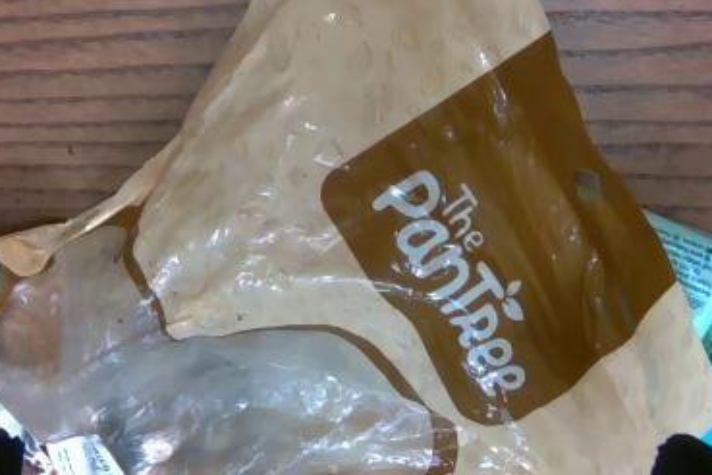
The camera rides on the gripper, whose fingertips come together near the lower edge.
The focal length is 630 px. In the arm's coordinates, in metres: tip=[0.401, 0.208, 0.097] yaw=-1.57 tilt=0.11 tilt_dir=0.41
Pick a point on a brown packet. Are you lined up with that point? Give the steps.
Brown packet: at (356, 321)
Where the gripper would land: (362, 325)
Offset right in the picture ≈ -0.001 m
Offset up in the picture ≈ 0.000 m
Picture right, in the arm's axes = (cos(yaw), sin(yaw)) = (cos(-1.57), sin(-1.57)) = (0.001, -1.000)
Picture up, in the arm's axes = (-sin(yaw), cos(yaw)) = (1.000, 0.001)
Move = offset right × picture right + offset up × picture up = -0.001 × (0.001, -1.000) + 0.000 × (1.000, 0.001) = (0.000, 0.001) m
Target = tip + move = (0.401, 0.208) + (0.000, 0.001) = (0.401, 0.209) m
Length of the move = √(0.000² + 0.001²) = 0.001 m
Lined up (within 0.02 m)? 0.001 < 0.02, so yes
